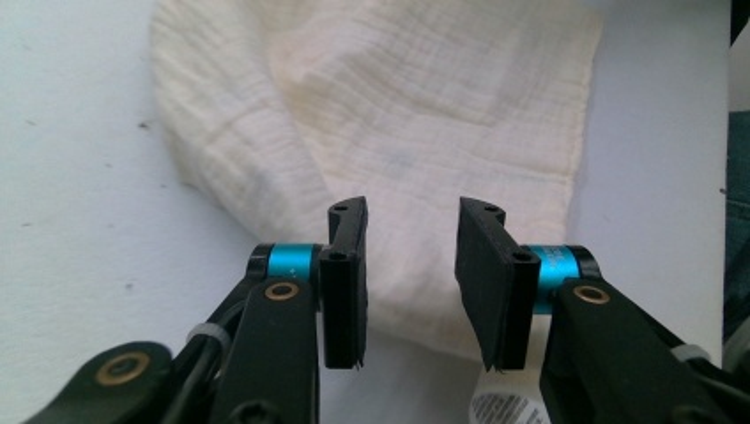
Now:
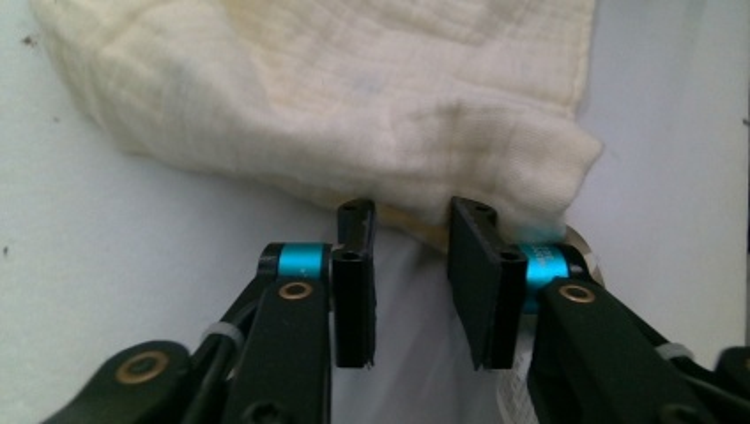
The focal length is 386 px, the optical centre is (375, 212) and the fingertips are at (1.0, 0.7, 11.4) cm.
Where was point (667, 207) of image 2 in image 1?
[653, 263]
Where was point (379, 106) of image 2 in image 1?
[410, 177]
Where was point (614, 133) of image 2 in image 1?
[607, 200]
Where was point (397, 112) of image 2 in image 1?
[424, 182]
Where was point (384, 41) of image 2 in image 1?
[414, 124]
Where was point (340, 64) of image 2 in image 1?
[379, 143]
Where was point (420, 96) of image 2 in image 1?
[443, 169]
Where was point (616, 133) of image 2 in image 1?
[609, 200]
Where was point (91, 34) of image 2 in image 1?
[199, 136]
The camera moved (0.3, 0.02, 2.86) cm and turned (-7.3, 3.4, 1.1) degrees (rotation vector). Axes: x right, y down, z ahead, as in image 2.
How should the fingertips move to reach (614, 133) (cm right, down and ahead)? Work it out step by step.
Match in image 1: (607, 200)
Lens distortion: small
Without the rotation = (607, 200) rotated by (7.3, -3.4, -1.1) degrees = (579, 147)
Parallax in x = 579 - 614 = -35 px
Pixels from centre = 579 - 375 = 204 px
Depth = (focal length * move right - pixels from centre * move ahead) / parallax = (386 * 0.3 - 204 * 2.86) / (-35) = (115.8 - 583.44) / (-35) = -467.64 / (-35) = 13.4 cm
Right of the camera = (x - centre x) * depth / focal length = (614 - 375) * 13.4 / 386 = 8.3 cm
Down from the camera = (y - centre y) * depth / focal length = (133 - 212) * 13.4 / 386 = -2.7 cm
Offset = (right, down, depth) - fingertips = (8.3, -2.7, 13.4) - (1.0, 0.7, 11.4) = (7.3, -3.4, 2.0) cm
Is that point where the fingertips would close? no
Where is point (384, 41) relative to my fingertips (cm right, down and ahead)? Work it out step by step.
Match in image 1: (414, 124)
Lens distortion: small
Without the rotation = (414, 124) rotated by (7.3, -3.4, -1.1) degrees = (390, 70)
Parallax in y = 70 - 41 = 29 px
Pixels from centre = 70 - 212 = -142 px
Depth = (focal length * move down - pixels from centre * move ahead) / parallax = (386 * 0.02 - (-142) * 2.86) / 29 = (7.72 - (-406.12)) / 29 = 413.84 / 29 = 14.3 cm
Right of the camera = (x - centre x) * depth / focal length = (384 - 375) * 14.3 / 386 = 0.3 cm
Down from the camera = (y - centre y) * depth / focal length = (41 - 212) * 14.3 / 386 = -6.3 cm
Offset = (right, down, depth) - fingertips = (0.3, -6.3, 14.3) - (1.0, 0.7, 11.4) = (-0.7, -7.0, 2.9) cm
Is that point where the fingertips would close? no
